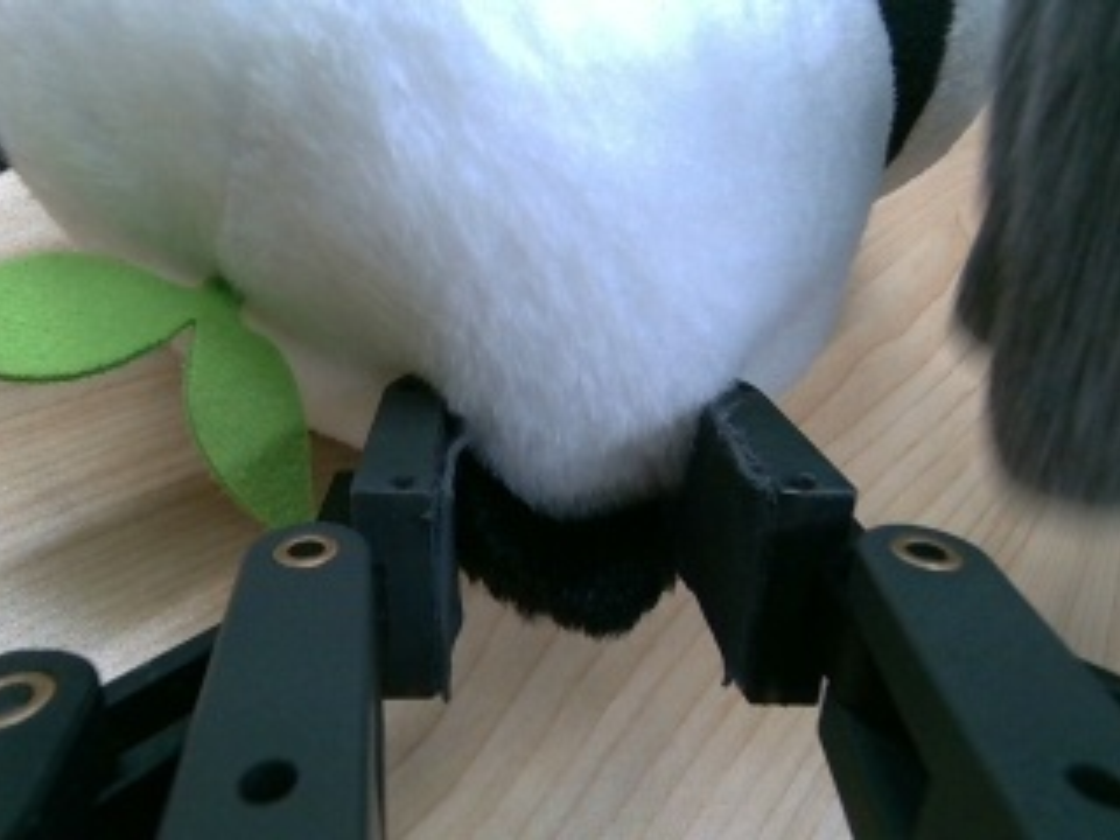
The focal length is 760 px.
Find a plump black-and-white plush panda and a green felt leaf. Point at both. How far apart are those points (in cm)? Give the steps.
Plump black-and-white plush panda: at (523, 201), depth ≈ 9.0 cm
Green felt leaf: at (246, 411), depth ≈ 10.2 cm
Difference across the image ≈ 4.4 cm
Depth difference = 10.2 - 9.0 = 1.2 cm
Straight-line distance = sqrt(difference across the image^2 + depth difference^2) = sqrt(4.4^2 + 1.2^2) = 4.6 cm
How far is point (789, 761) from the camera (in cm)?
15.0
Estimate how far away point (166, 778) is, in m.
0.06
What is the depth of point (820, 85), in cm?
9.8
